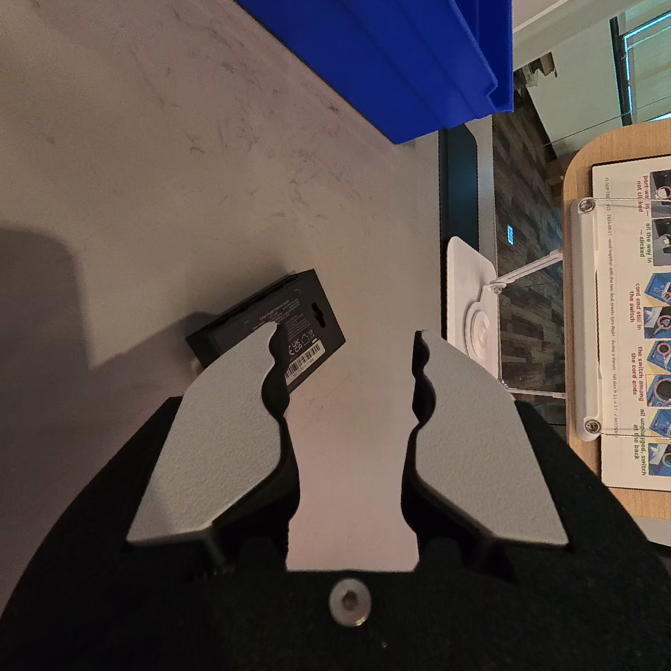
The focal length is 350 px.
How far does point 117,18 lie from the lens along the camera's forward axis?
0.575 feet

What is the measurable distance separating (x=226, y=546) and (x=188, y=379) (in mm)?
134

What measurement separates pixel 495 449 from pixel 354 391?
0.203m

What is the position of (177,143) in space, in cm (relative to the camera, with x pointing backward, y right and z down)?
(-19.1, -8.0, -9.6)

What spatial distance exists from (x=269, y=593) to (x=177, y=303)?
0.524ft

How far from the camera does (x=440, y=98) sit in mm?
278

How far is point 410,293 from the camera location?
347 millimetres

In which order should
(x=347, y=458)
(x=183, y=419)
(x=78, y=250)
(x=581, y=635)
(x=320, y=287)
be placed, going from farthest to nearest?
(x=347, y=458)
(x=320, y=287)
(x=78, y=250)
(x=183, y=419)
(x=581, y=635)

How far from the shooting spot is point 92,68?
166 millimetres

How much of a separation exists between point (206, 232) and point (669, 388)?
1.212 feet

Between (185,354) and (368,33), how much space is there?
0.223 metres

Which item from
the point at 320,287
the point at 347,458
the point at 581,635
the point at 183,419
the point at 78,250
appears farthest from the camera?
the point at 347,458

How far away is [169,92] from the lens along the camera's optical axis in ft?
0.623

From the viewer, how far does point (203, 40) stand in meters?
0.207

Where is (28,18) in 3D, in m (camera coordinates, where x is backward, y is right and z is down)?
(-0.152, -0.119, -0.122)

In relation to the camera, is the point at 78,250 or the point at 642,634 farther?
the point at 78,250

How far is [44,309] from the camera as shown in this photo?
0.473 feet

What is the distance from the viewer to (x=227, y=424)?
82 mm

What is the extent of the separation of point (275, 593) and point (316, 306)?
180 mm

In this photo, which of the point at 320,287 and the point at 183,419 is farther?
the point at 320,287

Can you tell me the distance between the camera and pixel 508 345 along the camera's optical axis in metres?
2.854

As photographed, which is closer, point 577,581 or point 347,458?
point 577,581

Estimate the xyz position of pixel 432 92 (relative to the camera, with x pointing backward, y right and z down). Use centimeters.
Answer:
(-27.1, 7.3, -17.8)
